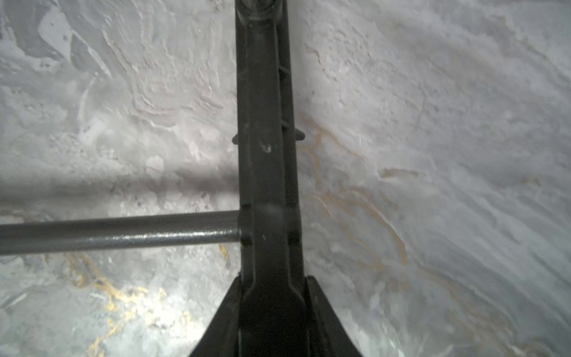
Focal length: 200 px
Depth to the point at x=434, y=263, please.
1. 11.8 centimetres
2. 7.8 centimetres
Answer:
1.
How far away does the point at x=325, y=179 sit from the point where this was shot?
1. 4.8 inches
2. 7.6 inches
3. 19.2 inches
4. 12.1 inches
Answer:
1.
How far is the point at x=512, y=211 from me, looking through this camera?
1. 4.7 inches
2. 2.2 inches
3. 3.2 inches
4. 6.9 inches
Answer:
1.
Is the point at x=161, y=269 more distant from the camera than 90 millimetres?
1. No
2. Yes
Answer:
2.
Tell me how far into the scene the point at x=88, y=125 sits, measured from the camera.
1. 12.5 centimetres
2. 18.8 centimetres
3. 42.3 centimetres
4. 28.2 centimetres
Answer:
1.
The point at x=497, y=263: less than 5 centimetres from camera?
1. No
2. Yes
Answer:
1.
